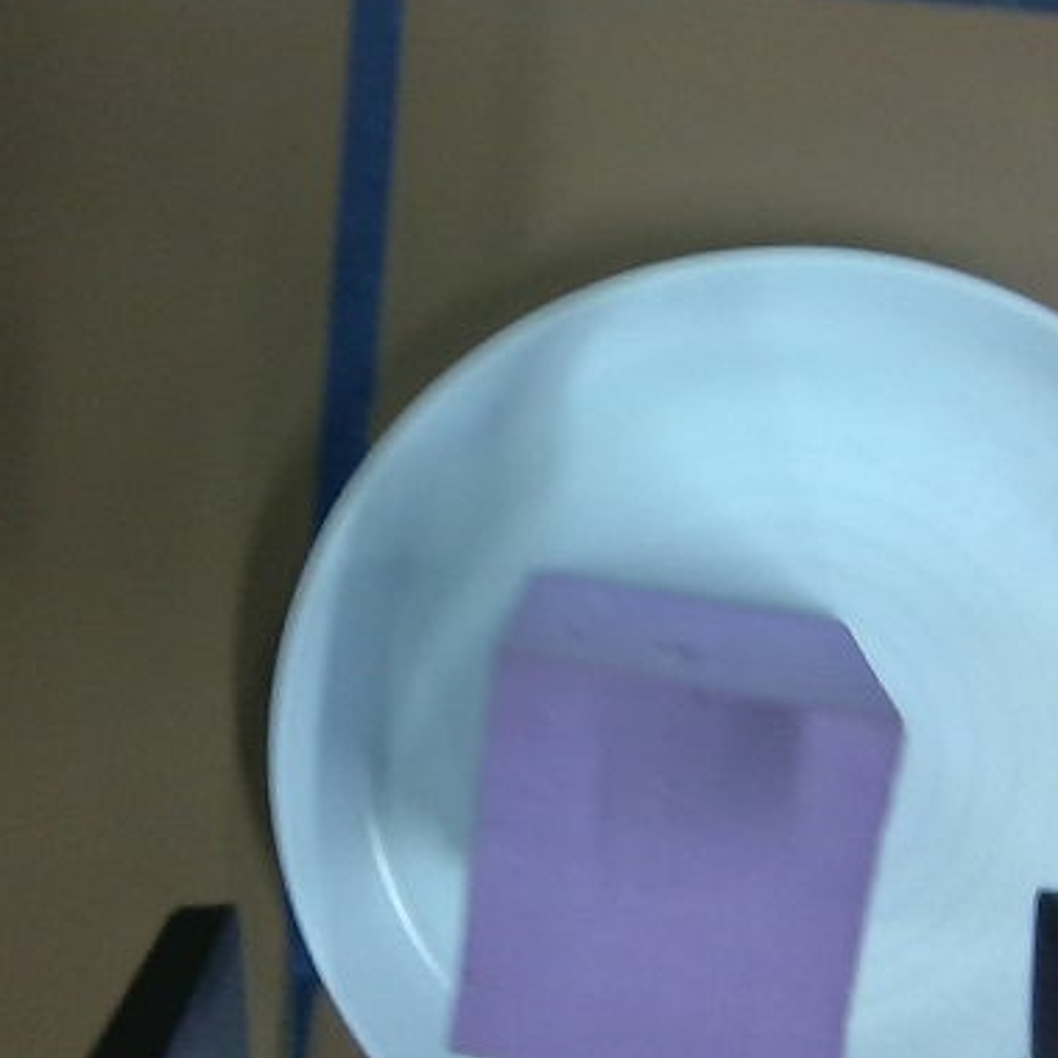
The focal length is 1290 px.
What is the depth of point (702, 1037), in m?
0.18
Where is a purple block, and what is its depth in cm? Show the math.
Position in the image: (690, 752)
Endpoints: (481, 808), (872, 873)
Span in the image = sqrt((872 - 481)**2 + (873 - 808)**2) = 396 px
Actual span ~ 5.5 cm
Distance = focal length * actual span / span in the image = 1290 * 5.5 / 396 = 17.9 cm
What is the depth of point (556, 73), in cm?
23.8
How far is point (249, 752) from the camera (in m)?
0.26
